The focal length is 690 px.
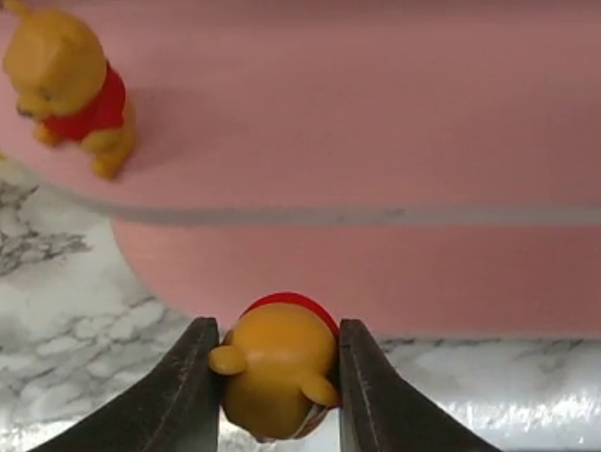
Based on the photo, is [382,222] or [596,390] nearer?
[382,222]

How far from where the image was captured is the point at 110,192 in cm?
20.6

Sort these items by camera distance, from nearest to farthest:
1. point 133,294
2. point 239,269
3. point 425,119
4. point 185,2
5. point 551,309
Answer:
1. point 425,119
2. point 185,2
3. point 551,309
4. point 239,269
5. point 133,294

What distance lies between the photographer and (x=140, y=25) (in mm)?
226

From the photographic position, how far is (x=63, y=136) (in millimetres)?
196

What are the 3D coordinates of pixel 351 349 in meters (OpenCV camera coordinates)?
(0.009, 0.022, 0.121)

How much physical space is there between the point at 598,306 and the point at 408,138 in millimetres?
197

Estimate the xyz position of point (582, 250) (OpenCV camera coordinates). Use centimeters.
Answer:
(14.7, 1.3, 35.4)

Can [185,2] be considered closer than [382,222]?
No

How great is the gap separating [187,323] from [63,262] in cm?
8.7

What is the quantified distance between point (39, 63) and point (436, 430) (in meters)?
0.135

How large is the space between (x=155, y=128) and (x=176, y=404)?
13.1 cm

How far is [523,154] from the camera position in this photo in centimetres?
19.7

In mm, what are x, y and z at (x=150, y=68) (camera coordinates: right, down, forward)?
(-48, -50, 220)

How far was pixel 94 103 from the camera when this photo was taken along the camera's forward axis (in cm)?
18.7

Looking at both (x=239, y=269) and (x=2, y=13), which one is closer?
(x=2, y=13)

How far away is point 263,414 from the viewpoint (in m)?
0.130

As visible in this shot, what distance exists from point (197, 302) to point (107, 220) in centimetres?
9.3

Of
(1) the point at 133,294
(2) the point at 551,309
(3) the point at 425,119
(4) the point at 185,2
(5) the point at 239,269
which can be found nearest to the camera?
(3) the point at 425,119

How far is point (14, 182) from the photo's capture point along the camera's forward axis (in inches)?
17.08

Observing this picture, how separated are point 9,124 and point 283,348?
5.42 inches

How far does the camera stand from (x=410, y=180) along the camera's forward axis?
198 millimetres

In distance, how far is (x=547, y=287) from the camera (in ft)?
1.147
